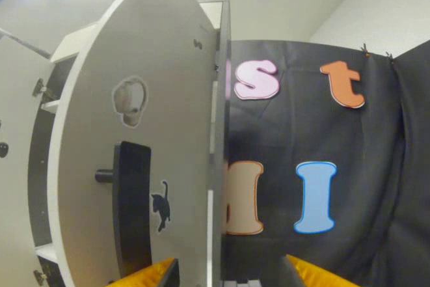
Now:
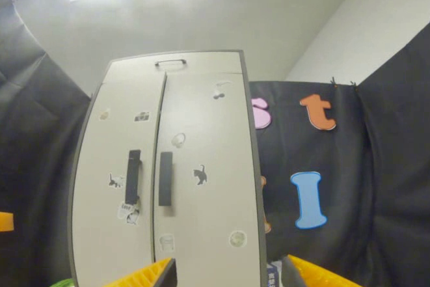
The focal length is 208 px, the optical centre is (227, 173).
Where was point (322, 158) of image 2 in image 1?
[342, 144]
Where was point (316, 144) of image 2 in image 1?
[336, 125]
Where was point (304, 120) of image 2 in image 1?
[323, 92]
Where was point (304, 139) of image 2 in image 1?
[320, 117]
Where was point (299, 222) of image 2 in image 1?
[299, 225]
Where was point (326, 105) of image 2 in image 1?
[354, 76]
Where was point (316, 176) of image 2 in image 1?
[330, 167]
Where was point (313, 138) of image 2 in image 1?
[332, 117]
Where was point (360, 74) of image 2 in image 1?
[399, 45]
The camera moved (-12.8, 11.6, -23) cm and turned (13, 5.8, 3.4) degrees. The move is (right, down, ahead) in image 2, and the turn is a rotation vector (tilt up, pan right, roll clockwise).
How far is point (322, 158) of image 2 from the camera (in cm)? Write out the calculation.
Same point in image 1: (342, 144)
Lens distortion: too large to triangulate
Depth by eye ≈ 104.7 cm
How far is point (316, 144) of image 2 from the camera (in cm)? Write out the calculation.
Same point in image 1: (336, 125)
Lens distortion: too large to triangulate
Depth by eye ≈ 107.0 cm
